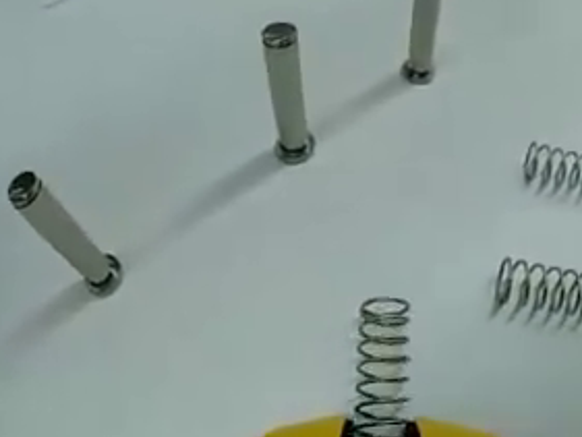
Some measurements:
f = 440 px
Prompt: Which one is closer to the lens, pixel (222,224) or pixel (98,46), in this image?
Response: Pixel (222,224)

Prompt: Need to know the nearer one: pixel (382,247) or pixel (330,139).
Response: Pixel (382,247)

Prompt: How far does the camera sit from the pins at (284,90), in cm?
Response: About 15.0 cm

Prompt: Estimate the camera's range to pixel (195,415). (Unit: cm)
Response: About 13.0 cm

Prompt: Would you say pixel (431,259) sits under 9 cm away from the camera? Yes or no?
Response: No

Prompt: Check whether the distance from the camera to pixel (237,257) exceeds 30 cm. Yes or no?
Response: No

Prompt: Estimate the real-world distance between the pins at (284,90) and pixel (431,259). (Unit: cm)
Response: About 7.9 cm

